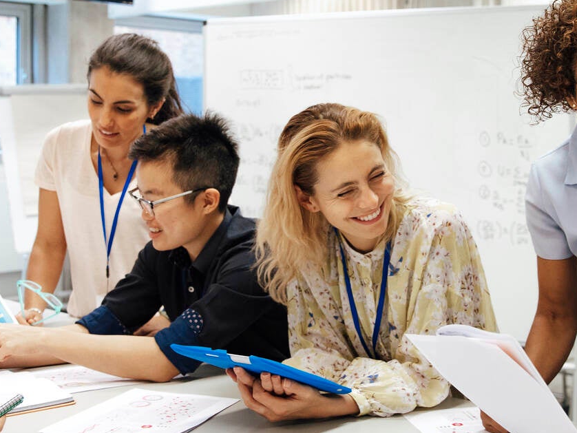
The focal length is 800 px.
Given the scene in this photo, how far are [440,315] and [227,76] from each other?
2.48 meters

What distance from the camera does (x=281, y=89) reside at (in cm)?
361

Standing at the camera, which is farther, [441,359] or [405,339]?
[405,339]

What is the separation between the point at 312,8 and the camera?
567cm

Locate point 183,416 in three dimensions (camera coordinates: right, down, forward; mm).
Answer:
(-199, 379, 1513)

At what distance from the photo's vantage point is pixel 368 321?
1.64 m

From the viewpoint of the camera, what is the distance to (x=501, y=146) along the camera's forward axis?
2.98 meters

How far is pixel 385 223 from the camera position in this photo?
63.1 inches

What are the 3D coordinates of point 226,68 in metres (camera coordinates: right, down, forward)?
(-0.29, -0.70, 3.82)

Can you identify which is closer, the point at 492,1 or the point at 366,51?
the point at 366,51

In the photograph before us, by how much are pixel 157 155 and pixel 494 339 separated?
40.4 inches

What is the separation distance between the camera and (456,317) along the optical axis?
63.2 inches

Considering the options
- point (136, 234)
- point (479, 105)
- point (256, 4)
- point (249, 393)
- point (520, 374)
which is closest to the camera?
point (520, 374)

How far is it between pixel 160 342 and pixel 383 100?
1.85 meters

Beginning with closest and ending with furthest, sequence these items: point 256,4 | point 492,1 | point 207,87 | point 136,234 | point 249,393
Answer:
point 249,393 < point 136,234 < point 207,87 < point 492,1 < point 256,4

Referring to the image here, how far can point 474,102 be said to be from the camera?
120 inches

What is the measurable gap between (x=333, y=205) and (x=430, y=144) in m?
1.64

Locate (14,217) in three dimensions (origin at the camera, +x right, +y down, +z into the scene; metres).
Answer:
(-1.33, 0.01, 3.94)

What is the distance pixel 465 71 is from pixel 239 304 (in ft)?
5.66

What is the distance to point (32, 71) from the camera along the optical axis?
5220 millimetres

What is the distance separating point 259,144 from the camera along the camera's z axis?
12.1 feet

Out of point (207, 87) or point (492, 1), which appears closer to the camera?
point (207, 87)

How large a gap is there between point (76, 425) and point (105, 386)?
0.25 m
